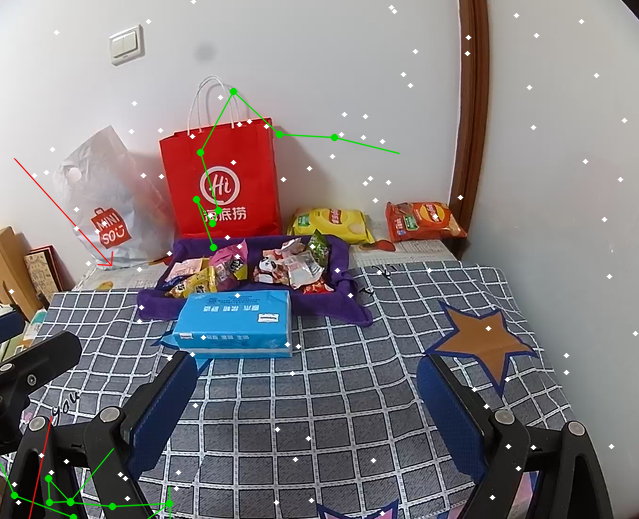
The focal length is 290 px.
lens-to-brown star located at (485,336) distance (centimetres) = 38.1
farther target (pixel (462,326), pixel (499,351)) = pixel (462,326)
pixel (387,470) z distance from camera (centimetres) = 23.2
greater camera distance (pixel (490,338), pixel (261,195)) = pixel (261,195)
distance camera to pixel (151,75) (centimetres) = 47.3
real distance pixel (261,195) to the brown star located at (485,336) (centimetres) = 48.1
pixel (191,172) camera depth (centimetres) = 52.8
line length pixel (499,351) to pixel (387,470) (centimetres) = 23.9
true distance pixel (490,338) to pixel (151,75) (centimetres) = 83.2
